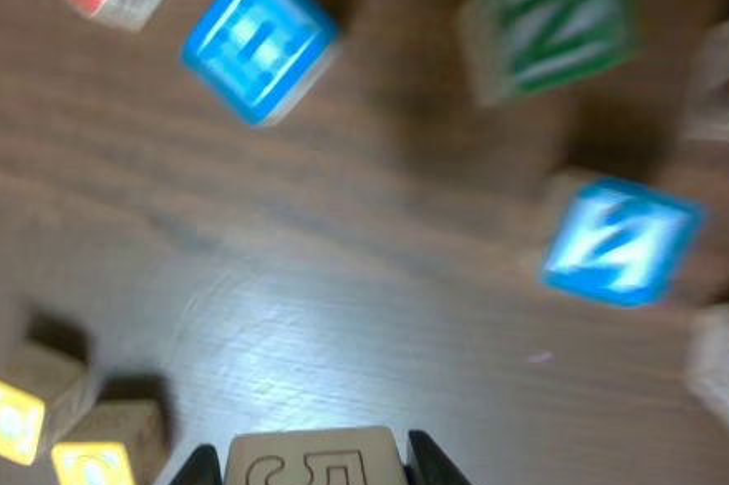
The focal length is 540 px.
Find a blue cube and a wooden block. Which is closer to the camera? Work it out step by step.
Blue cube: pixel (628, 225), depth ≈ 14.1 cm
Wooden block: pixel (28, 403), depth ≈ 19.3 cm
Depths: 14.1 < 19.3
Closer to the camera: blue cube
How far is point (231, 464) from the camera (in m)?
0.092
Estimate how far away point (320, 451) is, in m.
0.094
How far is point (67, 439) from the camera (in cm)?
19.8
